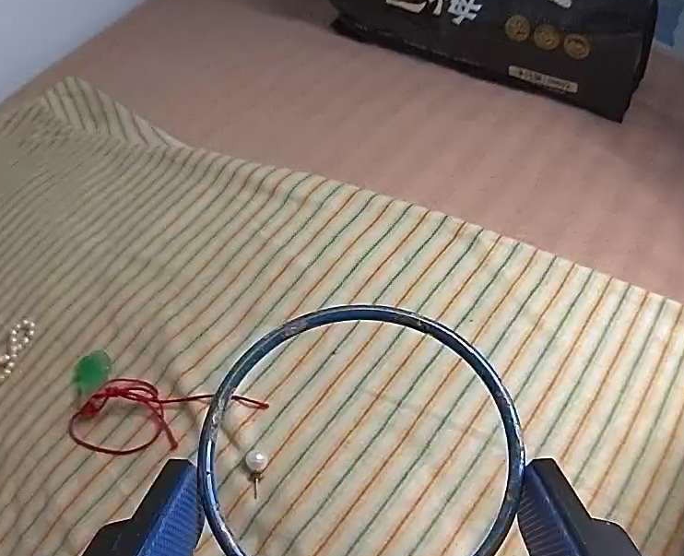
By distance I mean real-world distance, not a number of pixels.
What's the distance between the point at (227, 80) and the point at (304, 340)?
22.8 centimeters
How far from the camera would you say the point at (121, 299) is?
26.7 centimeters
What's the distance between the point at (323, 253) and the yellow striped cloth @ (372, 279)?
2.9 centimeters
